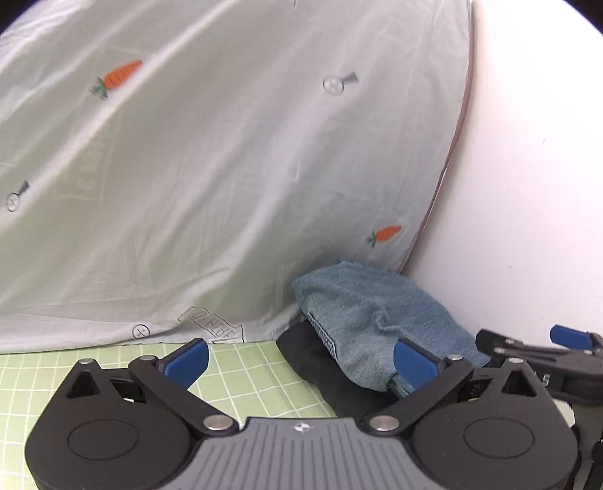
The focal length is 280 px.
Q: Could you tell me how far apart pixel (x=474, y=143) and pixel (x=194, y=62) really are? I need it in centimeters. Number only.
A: 49.9
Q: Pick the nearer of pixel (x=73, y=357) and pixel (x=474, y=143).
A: pixel (x=73, y=357)
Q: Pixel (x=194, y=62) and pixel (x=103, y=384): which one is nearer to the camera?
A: pixel (x=103, y=384)
